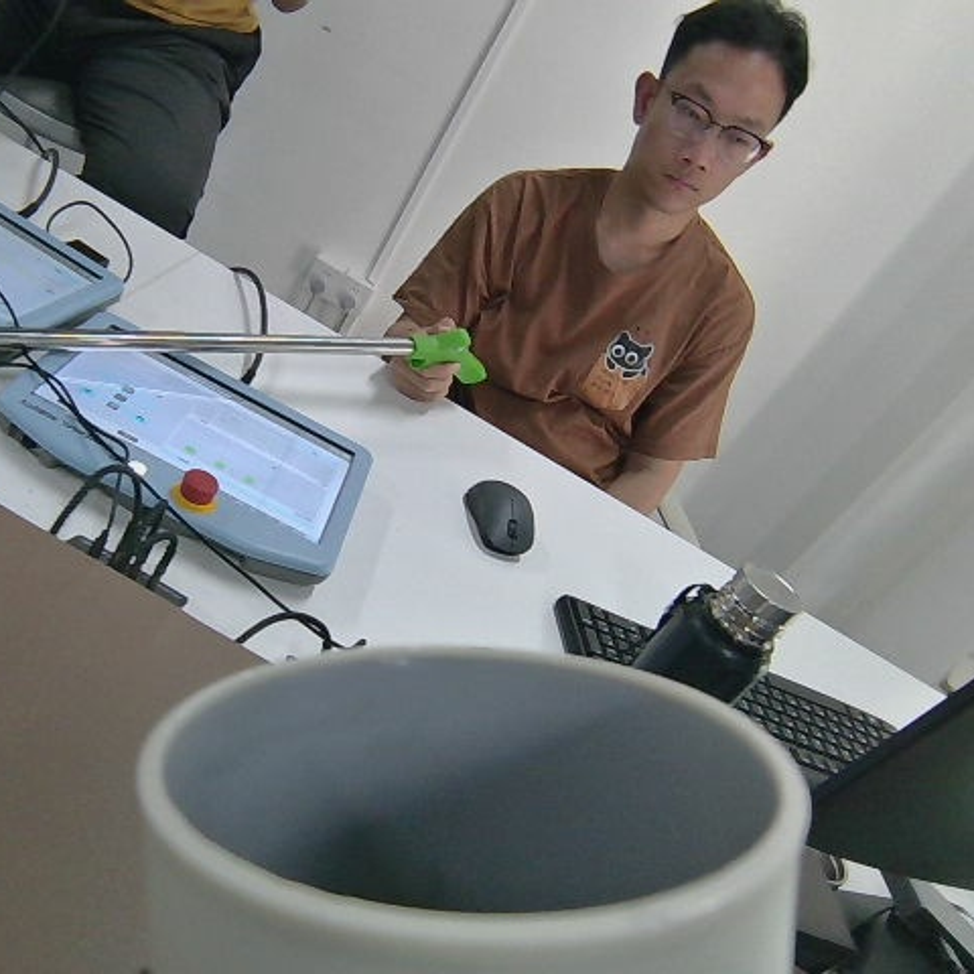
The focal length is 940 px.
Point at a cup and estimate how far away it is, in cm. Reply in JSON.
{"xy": [366, 810], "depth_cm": 15.9}
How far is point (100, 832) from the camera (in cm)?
41.2
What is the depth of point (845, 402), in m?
2.292
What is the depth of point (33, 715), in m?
0.441
